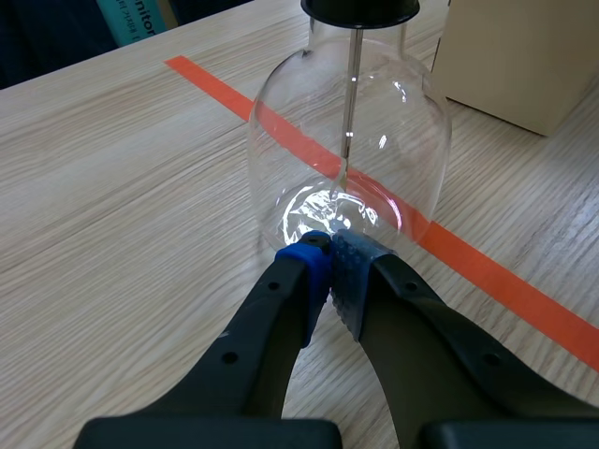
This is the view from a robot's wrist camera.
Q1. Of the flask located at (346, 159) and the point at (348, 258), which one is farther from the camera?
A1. the flask located at (346, 159)

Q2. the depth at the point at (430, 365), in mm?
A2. roughly 76 mm

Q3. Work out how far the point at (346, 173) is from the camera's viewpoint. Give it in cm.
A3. roughly 14.5 cm

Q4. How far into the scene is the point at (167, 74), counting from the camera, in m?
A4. roughly 0.330 m

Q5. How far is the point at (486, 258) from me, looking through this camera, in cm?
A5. roughly 19.5 cm

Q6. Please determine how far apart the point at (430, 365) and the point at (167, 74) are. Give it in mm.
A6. roughly 341 mm

